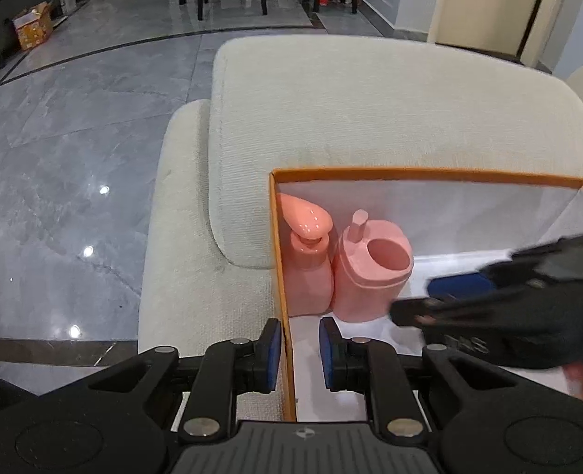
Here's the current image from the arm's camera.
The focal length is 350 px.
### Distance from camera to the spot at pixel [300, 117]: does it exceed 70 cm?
no

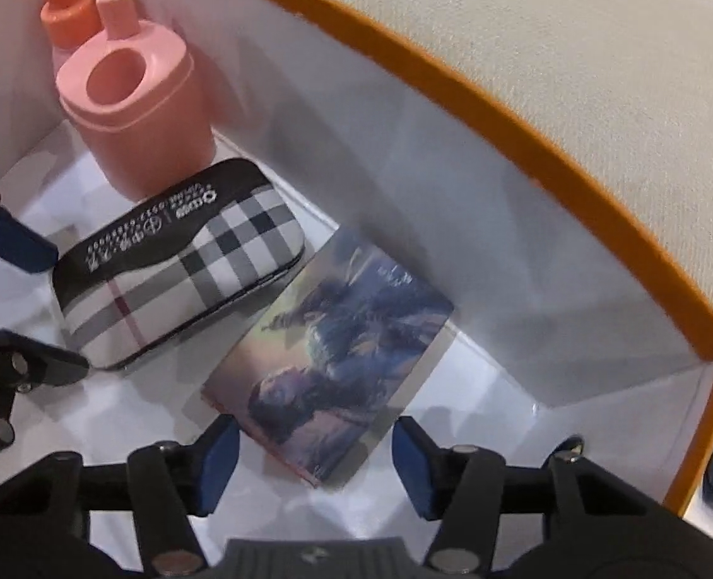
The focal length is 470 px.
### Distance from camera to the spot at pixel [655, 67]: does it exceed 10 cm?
yes

